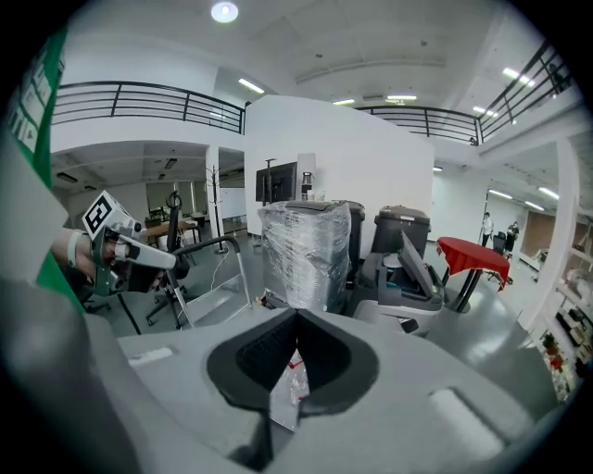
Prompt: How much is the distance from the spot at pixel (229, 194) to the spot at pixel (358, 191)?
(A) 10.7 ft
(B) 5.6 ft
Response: A

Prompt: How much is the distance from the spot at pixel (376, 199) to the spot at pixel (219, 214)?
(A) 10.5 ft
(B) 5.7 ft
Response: A

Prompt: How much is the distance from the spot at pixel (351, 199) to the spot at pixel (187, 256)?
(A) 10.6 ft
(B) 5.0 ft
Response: A

